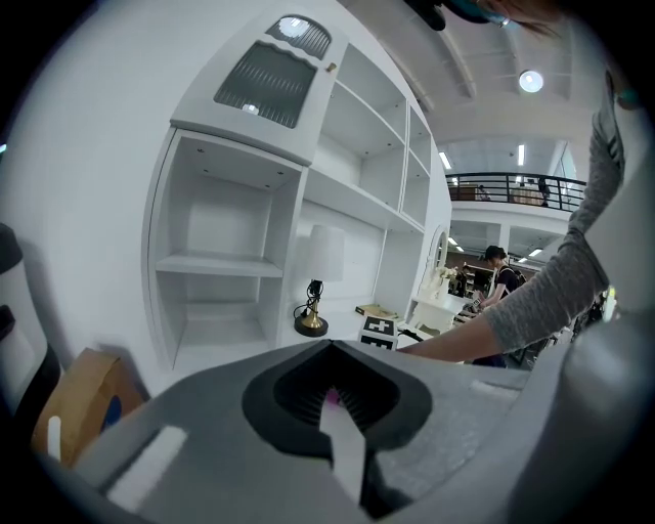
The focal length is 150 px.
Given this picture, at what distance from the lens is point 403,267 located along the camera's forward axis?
2.696 feet

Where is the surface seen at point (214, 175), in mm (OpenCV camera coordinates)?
(-342, -262, 357)

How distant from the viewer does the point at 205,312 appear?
16.70 inches

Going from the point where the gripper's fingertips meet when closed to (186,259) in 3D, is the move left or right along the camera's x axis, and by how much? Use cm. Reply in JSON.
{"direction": "left", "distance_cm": 31.0}

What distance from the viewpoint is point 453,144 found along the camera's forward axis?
3.124m

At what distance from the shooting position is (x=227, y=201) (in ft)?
1.389

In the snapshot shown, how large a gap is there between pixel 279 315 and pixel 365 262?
63.4cm

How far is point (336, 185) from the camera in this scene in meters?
0.400

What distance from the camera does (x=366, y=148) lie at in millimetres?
608

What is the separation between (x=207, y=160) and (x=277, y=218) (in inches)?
9.14

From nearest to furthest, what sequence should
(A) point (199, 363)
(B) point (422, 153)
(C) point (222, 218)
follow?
(A) point (199, 363) → (C) point (222, 218) → (B) point (422, 153)

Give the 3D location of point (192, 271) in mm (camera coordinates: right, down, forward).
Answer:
(-251, 14, 228)

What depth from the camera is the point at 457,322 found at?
1171 mm

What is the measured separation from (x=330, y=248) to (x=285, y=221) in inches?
6.71

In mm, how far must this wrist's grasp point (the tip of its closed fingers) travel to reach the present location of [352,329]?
578

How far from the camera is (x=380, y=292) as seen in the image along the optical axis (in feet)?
3.079

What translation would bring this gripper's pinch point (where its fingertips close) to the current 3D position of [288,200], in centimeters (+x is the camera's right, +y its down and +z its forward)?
(-11.1, -21.1, 24.7)

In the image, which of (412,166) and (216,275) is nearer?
(216,275)

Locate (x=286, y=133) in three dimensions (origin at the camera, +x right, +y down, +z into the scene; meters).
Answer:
(-0.090, -0.268, 0.255)

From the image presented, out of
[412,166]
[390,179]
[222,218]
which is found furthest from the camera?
[412,166]

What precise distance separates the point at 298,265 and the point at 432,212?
4.857 feet

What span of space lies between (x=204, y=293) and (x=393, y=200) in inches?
30.51

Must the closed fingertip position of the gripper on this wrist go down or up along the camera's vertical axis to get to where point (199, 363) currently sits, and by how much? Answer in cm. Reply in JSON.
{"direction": "down", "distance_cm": 18.5}

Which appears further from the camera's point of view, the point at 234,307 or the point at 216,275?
the point at 234,307

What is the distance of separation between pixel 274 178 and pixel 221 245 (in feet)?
0.903

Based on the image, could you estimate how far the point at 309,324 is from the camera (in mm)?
536

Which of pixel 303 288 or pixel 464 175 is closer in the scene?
pixel 303 288
